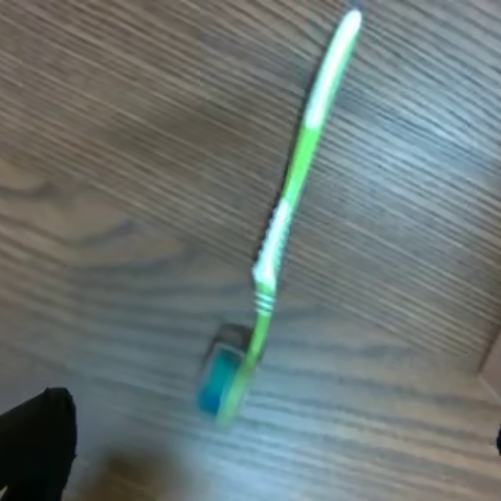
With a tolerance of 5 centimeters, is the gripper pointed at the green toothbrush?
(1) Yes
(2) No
2
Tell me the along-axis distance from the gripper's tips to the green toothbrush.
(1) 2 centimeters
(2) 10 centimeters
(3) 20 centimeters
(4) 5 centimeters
2
